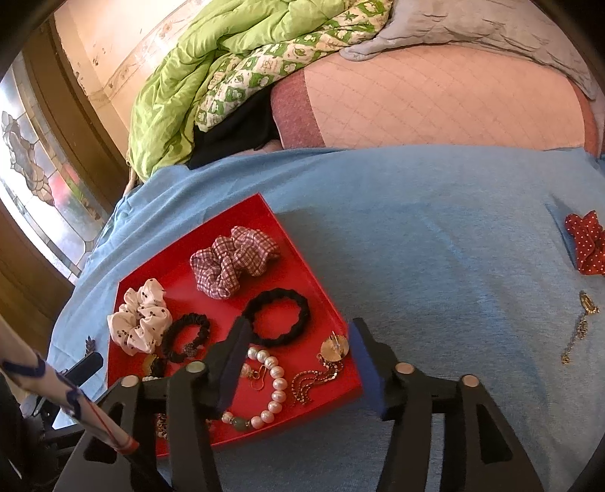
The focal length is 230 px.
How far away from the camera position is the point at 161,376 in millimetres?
166

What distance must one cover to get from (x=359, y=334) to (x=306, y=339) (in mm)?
76

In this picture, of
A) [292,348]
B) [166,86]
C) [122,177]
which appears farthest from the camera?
[122,177]

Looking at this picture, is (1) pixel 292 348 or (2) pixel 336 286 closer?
(1) pixel 292 348

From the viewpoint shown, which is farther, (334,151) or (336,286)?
(334,151)

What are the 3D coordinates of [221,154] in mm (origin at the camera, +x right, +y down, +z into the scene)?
(-187, -214, 490)

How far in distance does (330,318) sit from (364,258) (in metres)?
0.065

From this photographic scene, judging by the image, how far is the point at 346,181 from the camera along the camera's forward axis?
301 millimetres

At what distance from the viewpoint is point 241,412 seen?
0.134 meters

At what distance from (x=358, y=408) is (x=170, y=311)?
215mm

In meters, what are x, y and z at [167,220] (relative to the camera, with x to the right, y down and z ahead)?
(-0.250, -0.052, 0.381)

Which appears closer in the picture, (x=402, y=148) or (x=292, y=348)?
(x=292, y=348)

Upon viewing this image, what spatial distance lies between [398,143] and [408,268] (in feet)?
0.929

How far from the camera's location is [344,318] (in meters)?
0.170

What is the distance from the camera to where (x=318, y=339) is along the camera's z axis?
162 mm

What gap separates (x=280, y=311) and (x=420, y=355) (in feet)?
0.378

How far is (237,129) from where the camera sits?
18.69 inches

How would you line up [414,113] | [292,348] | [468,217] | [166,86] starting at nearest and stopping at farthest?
[292,348]
[468,217]
[414,113]
[166,86]

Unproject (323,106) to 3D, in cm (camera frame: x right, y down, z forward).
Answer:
(3.8, -25.2, 36.5)

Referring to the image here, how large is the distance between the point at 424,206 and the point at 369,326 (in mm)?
145

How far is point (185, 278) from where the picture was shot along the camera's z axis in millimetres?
255

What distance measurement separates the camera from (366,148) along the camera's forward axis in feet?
1.277

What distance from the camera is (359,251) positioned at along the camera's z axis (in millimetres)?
211
